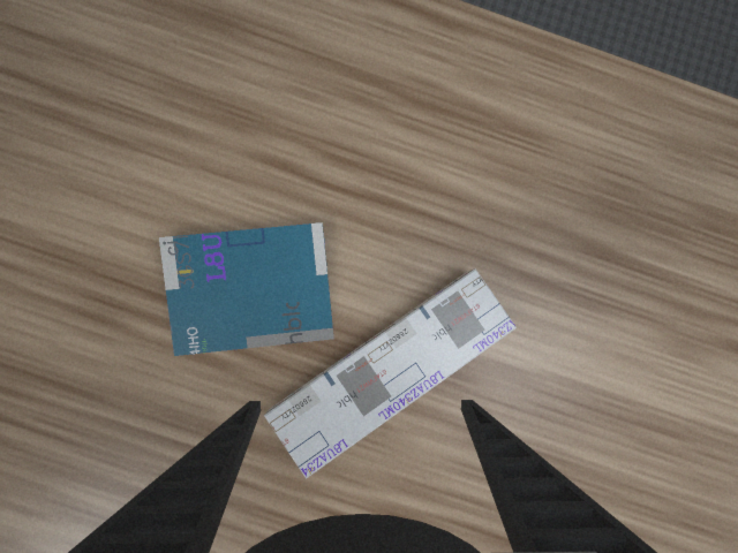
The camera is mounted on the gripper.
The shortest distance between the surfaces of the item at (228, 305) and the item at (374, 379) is 0.011 m.
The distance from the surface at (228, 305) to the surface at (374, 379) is 0.083 m.
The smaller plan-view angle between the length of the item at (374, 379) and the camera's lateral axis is 34 degrees.
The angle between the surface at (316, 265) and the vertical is 81 degrees.
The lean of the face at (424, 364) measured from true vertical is 90 degrees.
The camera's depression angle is 84 degrees.
